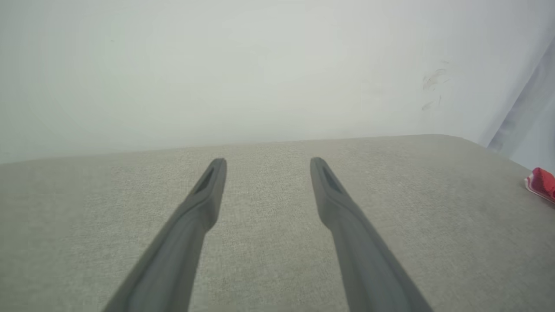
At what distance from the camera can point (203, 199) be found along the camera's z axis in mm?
74

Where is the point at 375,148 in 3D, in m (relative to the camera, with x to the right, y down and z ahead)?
(0.198, 0.001, 0.427)

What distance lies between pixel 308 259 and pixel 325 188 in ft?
0.490

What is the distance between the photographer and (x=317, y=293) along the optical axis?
17.8 centimetres

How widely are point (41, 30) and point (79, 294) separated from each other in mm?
487

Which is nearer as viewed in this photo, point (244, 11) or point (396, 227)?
point (396, 227)

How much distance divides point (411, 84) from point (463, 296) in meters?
0.631

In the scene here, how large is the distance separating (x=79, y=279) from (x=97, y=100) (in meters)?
0.418

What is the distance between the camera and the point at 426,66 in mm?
638

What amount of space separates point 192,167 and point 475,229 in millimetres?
388

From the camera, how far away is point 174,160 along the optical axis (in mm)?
345

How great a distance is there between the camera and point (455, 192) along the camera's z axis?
1.033ft

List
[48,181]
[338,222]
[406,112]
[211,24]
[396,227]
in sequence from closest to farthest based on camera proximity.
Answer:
[338,222]
[396,227]
[48,181]
[211,24]
[406,112]

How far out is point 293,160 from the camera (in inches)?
14.20

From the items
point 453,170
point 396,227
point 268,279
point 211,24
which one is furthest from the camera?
point 211,24

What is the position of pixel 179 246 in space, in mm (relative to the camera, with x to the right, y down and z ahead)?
(-28, 28, 60)

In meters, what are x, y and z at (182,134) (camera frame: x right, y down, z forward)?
(-0.238, -0.034, 0.536)

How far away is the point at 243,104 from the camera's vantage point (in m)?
0.541

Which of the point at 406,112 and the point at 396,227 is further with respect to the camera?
the point at 406,112

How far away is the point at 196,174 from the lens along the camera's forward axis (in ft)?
1.014

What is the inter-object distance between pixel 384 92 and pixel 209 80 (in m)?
0.507

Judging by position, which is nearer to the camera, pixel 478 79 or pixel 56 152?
pixel 56 152

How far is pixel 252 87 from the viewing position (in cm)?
52.7
